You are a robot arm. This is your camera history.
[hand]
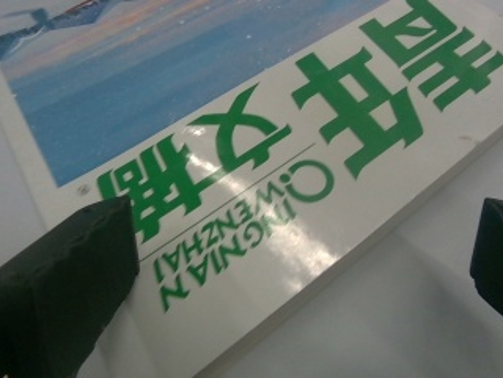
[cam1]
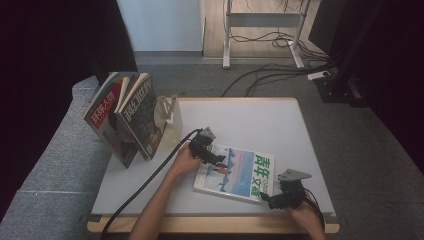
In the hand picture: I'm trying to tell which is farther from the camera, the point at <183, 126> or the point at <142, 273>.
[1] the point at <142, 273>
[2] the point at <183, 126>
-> 2
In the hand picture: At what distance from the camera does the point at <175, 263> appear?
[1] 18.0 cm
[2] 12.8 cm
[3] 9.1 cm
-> 3
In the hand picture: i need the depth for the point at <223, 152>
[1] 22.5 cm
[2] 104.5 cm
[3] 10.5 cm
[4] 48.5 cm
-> 3
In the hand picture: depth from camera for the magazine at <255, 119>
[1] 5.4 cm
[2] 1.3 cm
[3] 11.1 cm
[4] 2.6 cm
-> 3
